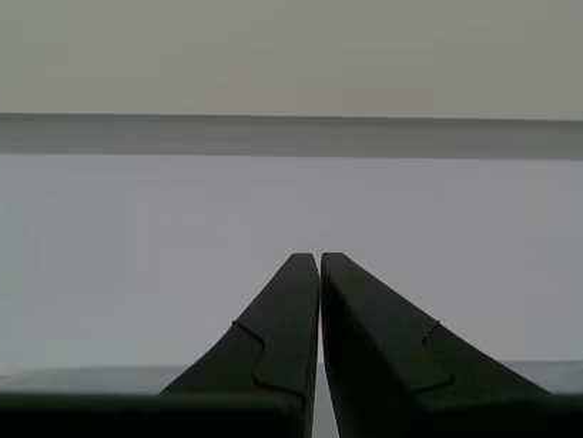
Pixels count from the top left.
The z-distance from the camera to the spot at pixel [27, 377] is 59.4 cm.
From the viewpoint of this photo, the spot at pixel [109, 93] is 43.4 cm away.
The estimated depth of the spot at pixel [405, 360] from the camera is 6.5 cm.
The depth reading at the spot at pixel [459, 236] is 56.6 cm.
